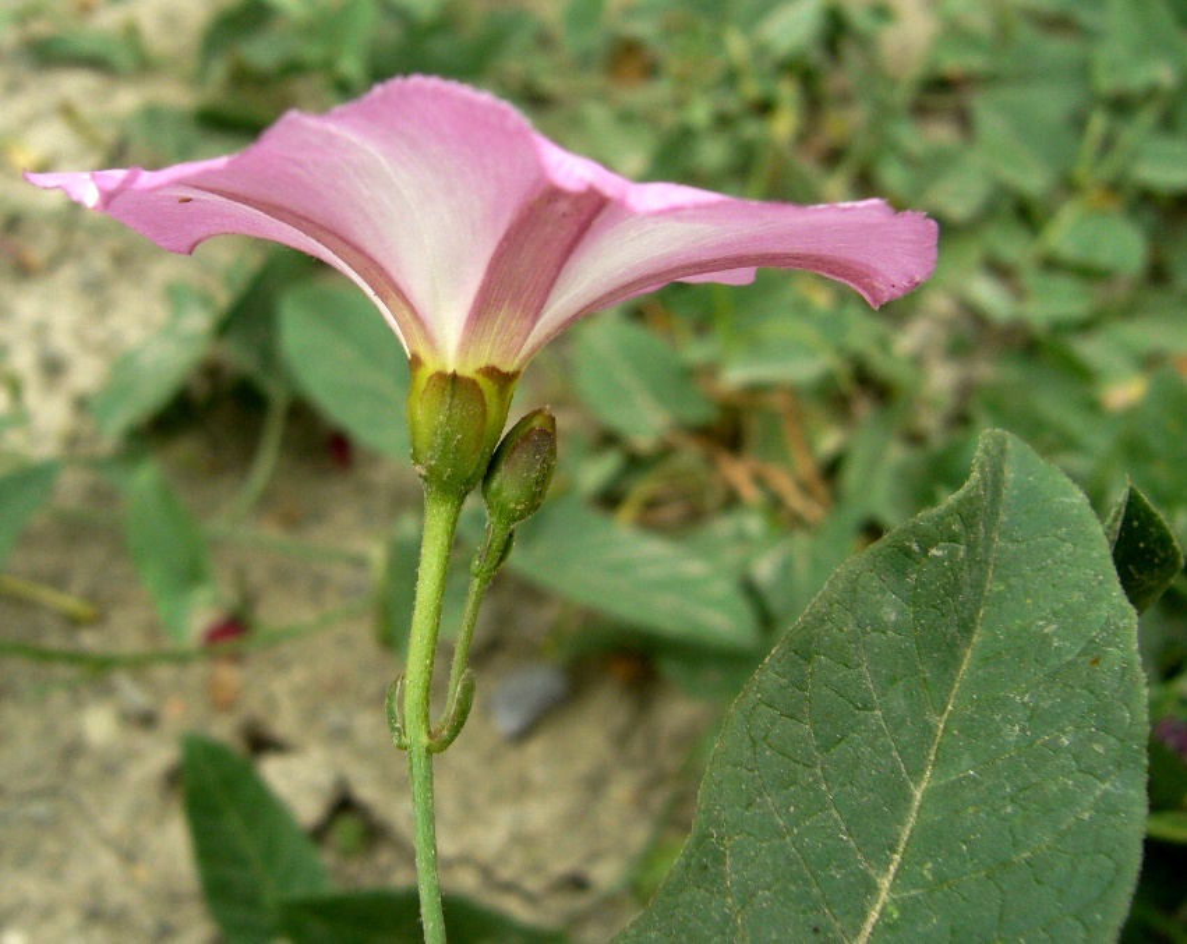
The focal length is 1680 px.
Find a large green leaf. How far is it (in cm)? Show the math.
Position in the image: (398, 919)
Edges: (281, 914), (565, 939)
Span in the image = sqrt((565 - 281)^2 + (939 - 914)^2) = 285 px
Physical span: about 1.2 cm
Distance = focal length * physical span / span in the image = 1680 * 1.2 / 285 = 7.1 cm
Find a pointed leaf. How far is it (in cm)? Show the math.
Position in the image: (933, 743)
Edges: (758, 940), (1105, 543)
Span in the image = sqrt((1105 - 758)^2 + (940 - 543)^2) = 527 px
Physical span: about 1.5 cm
Distance = focal length * physical span / span in the image = 1680 * 1.5 / 527 = 4.8 cm
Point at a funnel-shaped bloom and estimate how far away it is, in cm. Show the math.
Position in the image: (487, 223)
Edges: (27, 174), (933, 265)
Span in the image = sqrt((933 - 27)^2 + (265 - 174)^2) = 911 px
Physical span: about 2.5 cm
Distance = focal length * physical span / span in the image = 1680 * 2.5 / 911 = 4.6 cm
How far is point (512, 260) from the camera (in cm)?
4.7
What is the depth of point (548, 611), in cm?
10.5
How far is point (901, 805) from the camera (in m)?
0.048
